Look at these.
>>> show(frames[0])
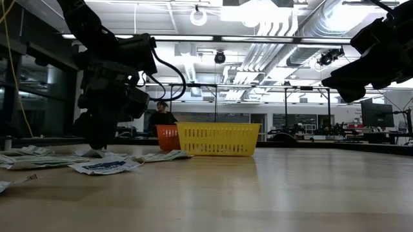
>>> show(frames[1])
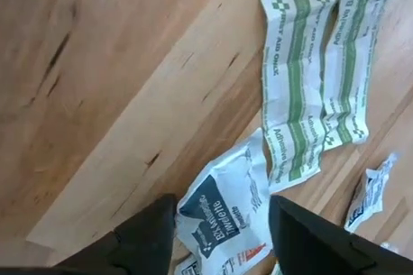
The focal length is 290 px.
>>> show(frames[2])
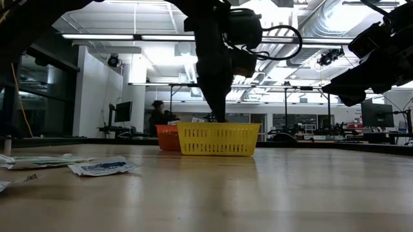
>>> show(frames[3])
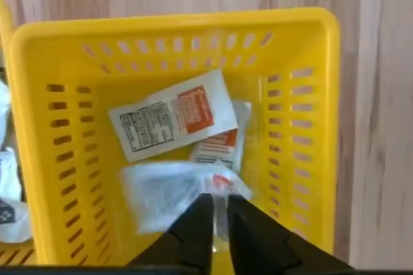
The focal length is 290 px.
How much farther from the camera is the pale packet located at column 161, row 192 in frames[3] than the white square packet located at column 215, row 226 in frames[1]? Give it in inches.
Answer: 1.7 inches.
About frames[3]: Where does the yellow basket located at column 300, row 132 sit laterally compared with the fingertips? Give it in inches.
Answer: Right by 1.4 inches.
